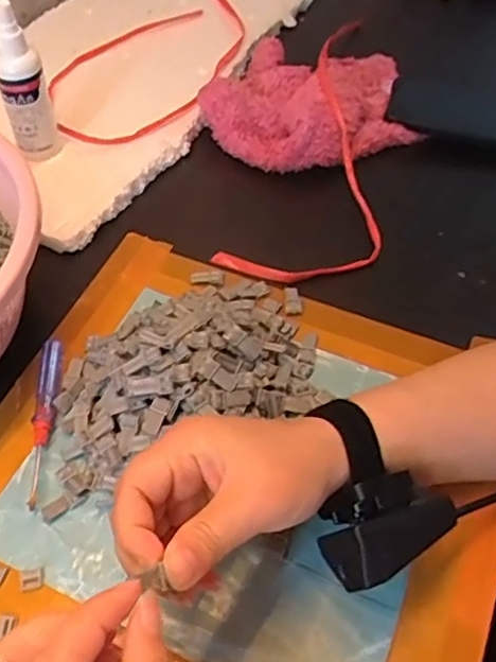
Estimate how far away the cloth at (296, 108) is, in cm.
58.2
